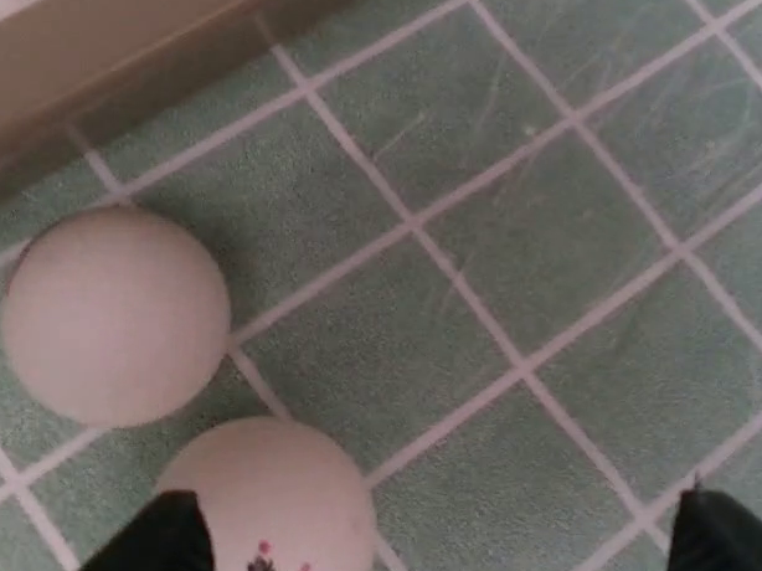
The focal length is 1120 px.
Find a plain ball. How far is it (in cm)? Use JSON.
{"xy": [116, 299], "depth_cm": 19.0}
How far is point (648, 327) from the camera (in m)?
0.25
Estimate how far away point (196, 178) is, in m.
0.24
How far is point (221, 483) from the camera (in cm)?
18.8
